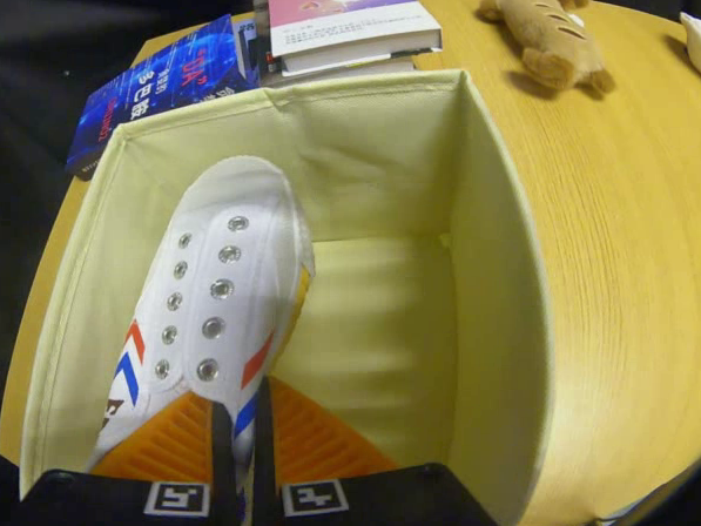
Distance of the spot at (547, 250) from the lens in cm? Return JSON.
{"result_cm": 29}
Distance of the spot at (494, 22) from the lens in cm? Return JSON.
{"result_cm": 42}
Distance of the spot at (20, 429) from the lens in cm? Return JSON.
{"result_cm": 26}
